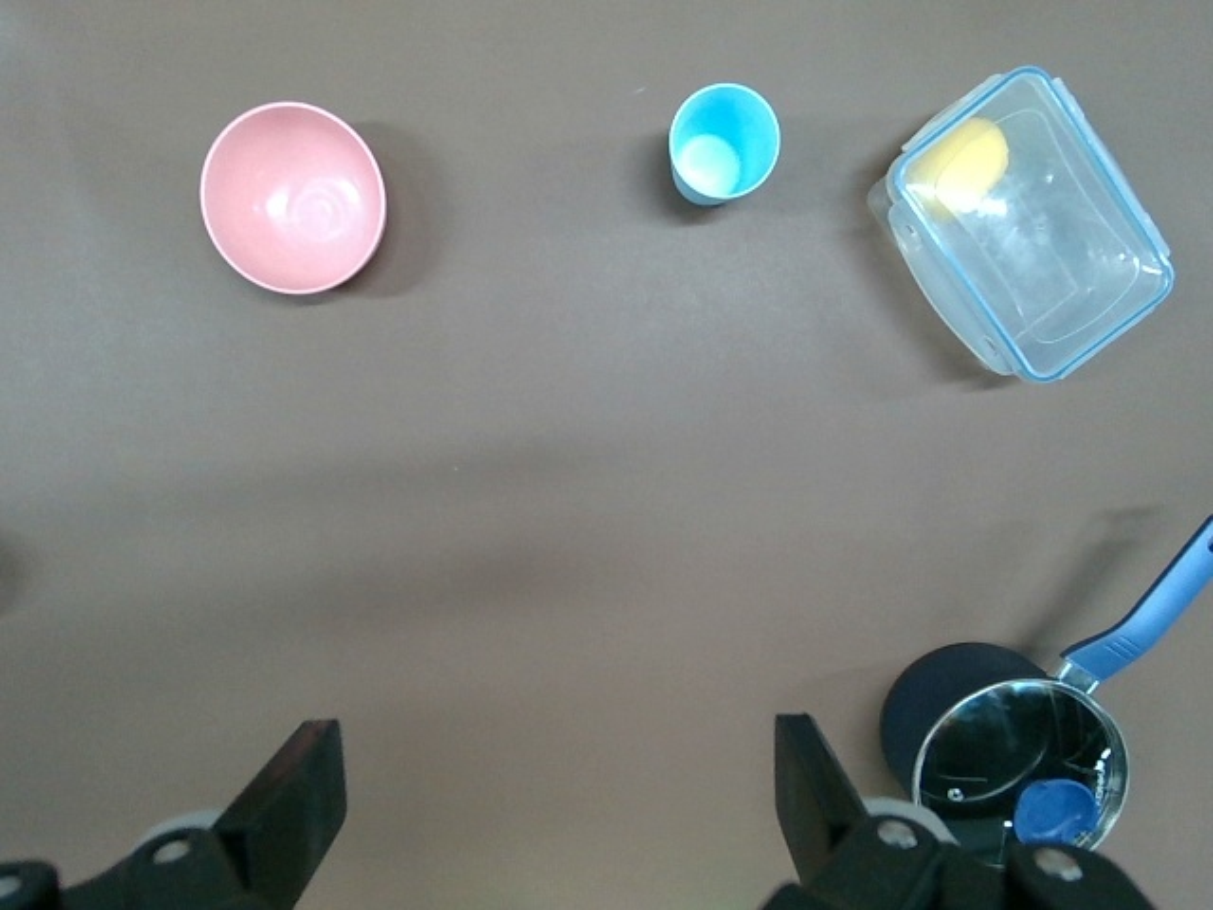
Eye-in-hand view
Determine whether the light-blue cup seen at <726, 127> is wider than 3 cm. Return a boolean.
true

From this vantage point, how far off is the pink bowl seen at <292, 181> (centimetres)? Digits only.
56.7

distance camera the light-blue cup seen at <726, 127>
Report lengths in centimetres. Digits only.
55.9

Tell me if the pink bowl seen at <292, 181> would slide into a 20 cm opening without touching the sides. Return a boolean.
true

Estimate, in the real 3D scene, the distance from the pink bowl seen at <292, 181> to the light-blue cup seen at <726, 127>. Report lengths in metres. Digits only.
0.339

